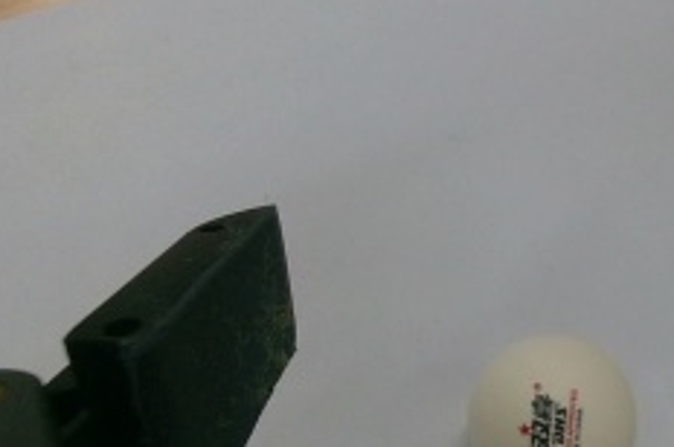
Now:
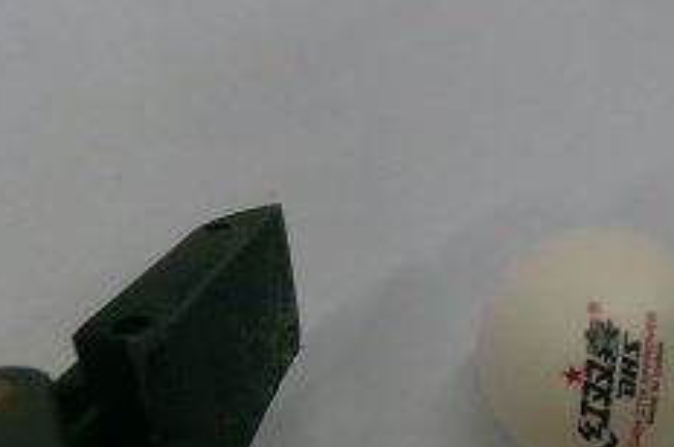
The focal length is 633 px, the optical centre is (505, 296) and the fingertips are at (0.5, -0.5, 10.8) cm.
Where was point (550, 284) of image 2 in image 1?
[514, 369]
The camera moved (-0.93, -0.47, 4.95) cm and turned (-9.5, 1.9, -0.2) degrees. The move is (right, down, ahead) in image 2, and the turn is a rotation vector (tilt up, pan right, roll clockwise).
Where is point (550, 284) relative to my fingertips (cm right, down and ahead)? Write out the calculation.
In image 1: (514, 369)
Lens distortion: small
With the camera's turn undone = (514, 369) rotated by (9.5, -1.9, 0.2) degrees = (493, 264)
Disparity in x = 493 - 550 = -57 px
Pixels from centre = 493 - 505 = -12 px
Depth = (focal length * move right - pixels from centre * move ahead) / disparity = (633 * (-0.93) - (-12) * 4.95) / (-57) = (-588.69 - (-59.4)) / (-57) = -529.29 / (-57) = 9.3 cm
Right of the camera = (x - centre x) * depth / focal length = (550 - 505) * 9.3 / 633 = 0.7 cm
Down from the camera = (y - centre y) * depth / focal length = (284 - 296) * 9.3 / 633 = -0.2 cm
Offset = (right, down, depth) - fingertips = (0.7, -0.2, 9.3) - (0.5, -0.5, 10.8) = (0.2, 0.3, -1.5) cm
Between the fingers? yes
